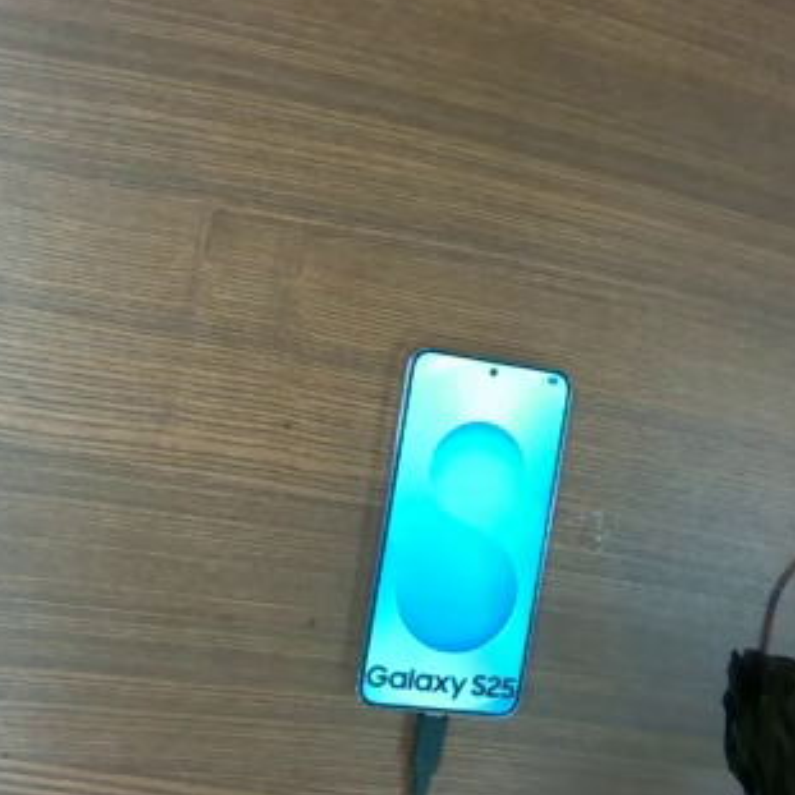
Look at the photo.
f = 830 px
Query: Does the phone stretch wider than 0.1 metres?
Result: Nope.
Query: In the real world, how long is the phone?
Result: 0.146 metres.
